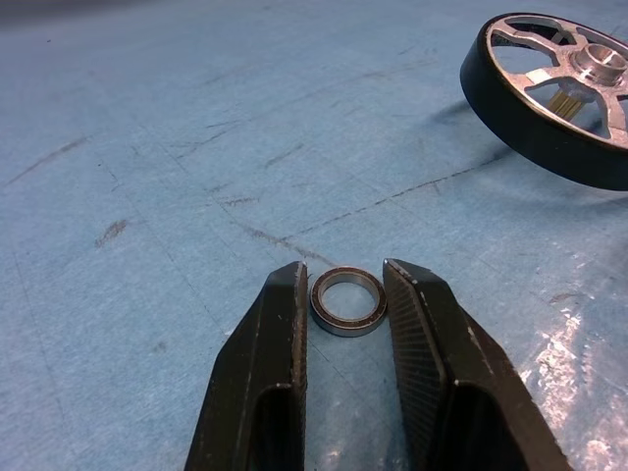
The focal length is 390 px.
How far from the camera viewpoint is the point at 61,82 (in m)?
0.212

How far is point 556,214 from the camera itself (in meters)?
0.125

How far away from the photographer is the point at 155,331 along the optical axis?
10.1 cm

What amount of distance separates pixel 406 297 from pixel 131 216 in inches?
3.86

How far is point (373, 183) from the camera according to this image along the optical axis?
13.9 centimetres

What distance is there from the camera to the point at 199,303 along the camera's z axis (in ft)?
0.347

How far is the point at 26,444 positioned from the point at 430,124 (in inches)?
6.62

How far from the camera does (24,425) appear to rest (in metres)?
0.085

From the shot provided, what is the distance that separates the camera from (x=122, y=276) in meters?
0.114

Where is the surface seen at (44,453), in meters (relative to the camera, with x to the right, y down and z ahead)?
(-0.057, 0.045, 0.081)

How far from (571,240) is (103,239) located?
0.147 meters

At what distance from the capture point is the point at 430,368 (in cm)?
6.5

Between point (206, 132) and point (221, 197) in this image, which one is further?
point (206, 132)

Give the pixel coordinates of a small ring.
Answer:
(348,300)

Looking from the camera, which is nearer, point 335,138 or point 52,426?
point 52,426

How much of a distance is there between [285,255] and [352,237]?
0.022 m

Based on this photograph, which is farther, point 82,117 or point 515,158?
point 82,117

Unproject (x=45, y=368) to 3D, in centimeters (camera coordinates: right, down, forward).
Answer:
(-6.7, 3.2, 9.5)
